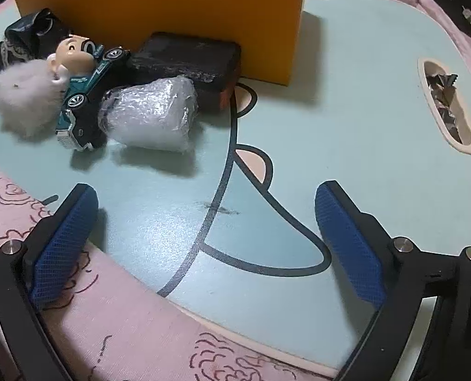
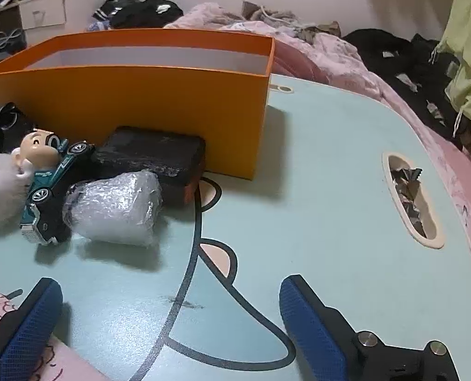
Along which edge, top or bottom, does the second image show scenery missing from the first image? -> Top
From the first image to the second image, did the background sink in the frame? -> Yes
